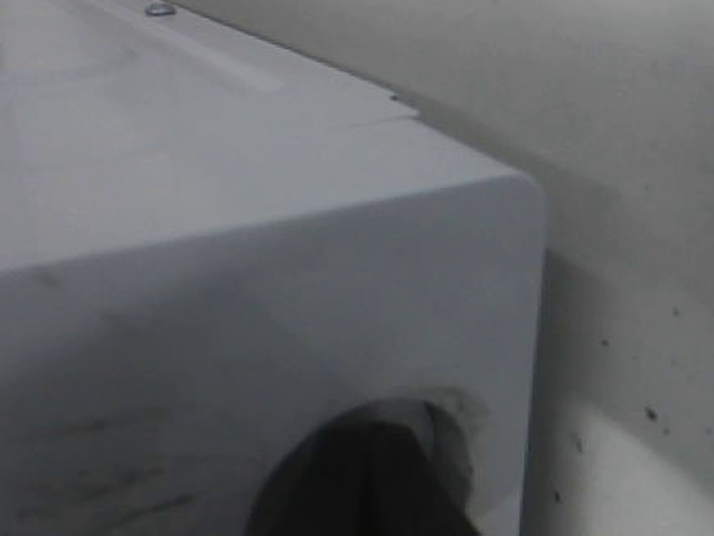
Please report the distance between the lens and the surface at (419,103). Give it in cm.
~16.9 centimeters
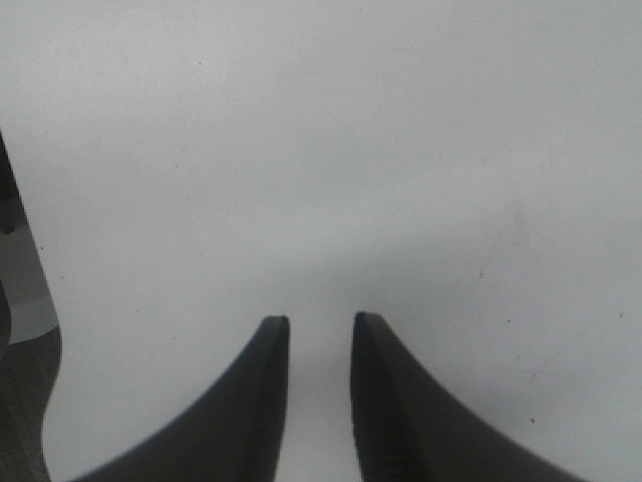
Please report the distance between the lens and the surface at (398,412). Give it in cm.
~7.7 centimeters
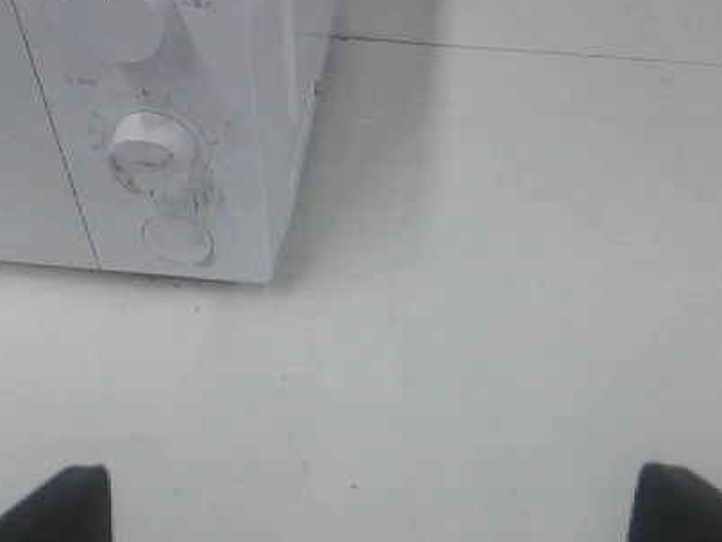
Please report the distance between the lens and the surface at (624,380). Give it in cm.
~45.9 centimeters
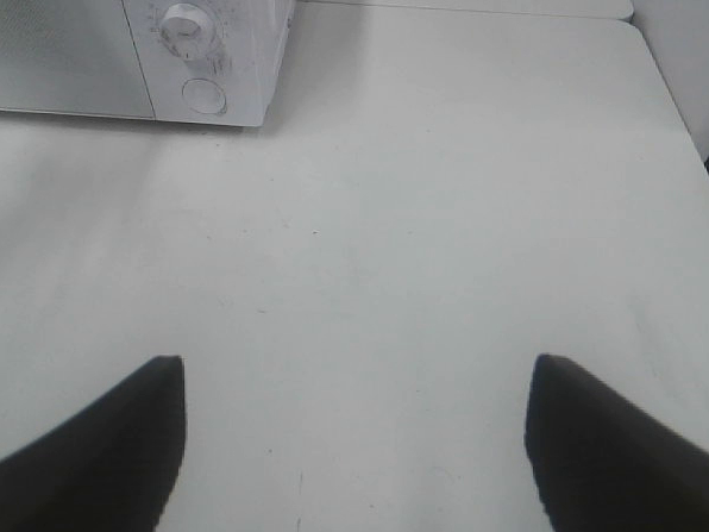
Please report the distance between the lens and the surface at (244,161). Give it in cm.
~51.1 centimeters
